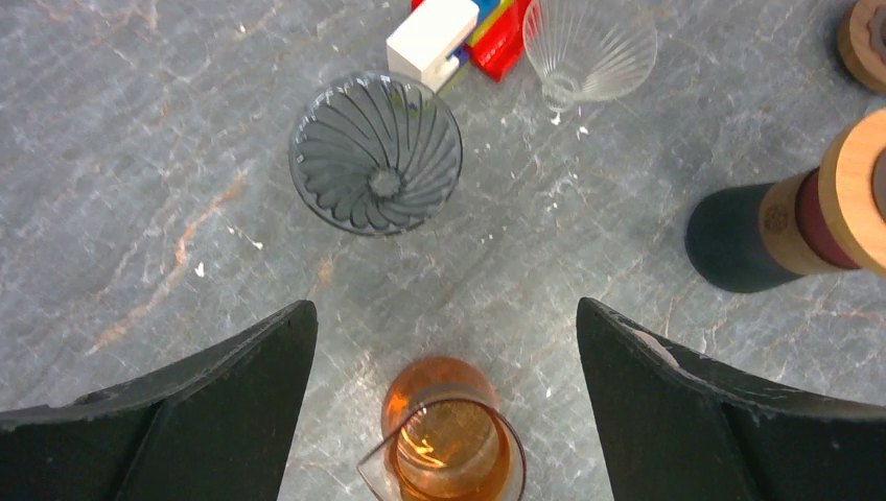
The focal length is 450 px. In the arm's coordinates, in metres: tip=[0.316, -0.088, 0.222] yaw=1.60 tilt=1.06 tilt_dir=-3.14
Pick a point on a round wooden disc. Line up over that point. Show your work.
Round wooden disc: pixel (854, 218)
Going straight down, the gripper lands at: (435, 321)
Gap right in the image ≈ 0.222 m
Gap up in the image ≈ 0.049 m
Image right, in the arm's axes = (cos(yaw), sin(yaw)) = (cos(1.60), sin(1.60)) = (-0.029, 1.000)
Image up, in the arm's axes = (-sin(yaw), cos(yaw)) = (-1.000, -0.029)
Move = gap right × image right + gap up × image up = 0.222 × (-0.029, 1.000) + 0.049 × (-1.000, -0.029) = (-0.055, 0.221) m
Goal = tip + move = (0.316, -0.088) + (-0.055, 0.221) = (0.261, 0.133) m
Length of the move = √((-0.055)² + 0.221²) = 0.228 m
Lined up to begin with (within 0.02 m)? 0.228 ≥ 0.02, so no
